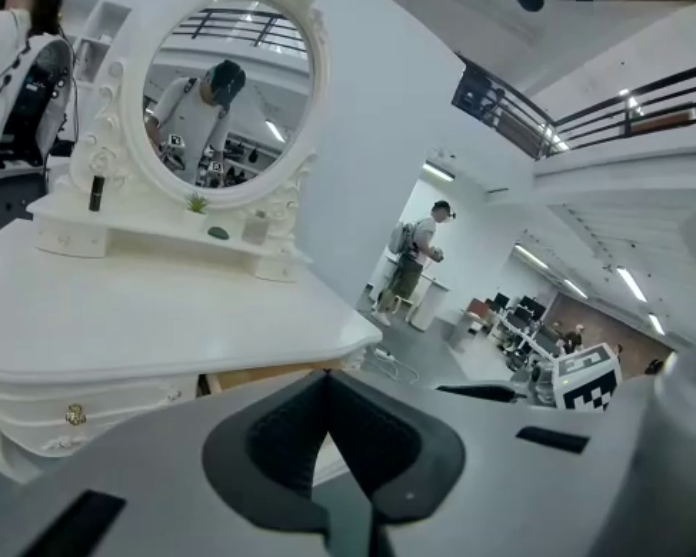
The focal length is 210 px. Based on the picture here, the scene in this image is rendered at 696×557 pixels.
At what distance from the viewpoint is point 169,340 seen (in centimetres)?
26.4

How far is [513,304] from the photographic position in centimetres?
476.4

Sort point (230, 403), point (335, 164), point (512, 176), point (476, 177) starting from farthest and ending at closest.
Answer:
point (476, 177) > point (512, 176) > point (335, 164) > point (230, 403)

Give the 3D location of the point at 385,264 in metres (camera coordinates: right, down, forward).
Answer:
(0.597, -0.214, 3.439)

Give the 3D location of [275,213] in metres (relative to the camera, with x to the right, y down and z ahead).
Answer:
(-0.227, -0.203, 0.632)

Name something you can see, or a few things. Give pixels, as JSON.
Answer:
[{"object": "small gold knob", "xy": [75, 416]}]

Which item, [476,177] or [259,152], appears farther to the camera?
[476,177]

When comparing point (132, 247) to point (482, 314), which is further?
point (482, 314)

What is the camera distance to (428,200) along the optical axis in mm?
3418

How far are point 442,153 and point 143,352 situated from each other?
3679 mm

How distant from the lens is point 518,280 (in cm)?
458.4

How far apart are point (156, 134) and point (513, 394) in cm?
79.9

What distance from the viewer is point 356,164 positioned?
84.8 cm

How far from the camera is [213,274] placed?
49.4 centimetres

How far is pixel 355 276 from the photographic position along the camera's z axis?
1.031 metres

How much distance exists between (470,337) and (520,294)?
238.1cm

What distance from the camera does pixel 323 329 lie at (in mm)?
519

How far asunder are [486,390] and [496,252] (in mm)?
4445
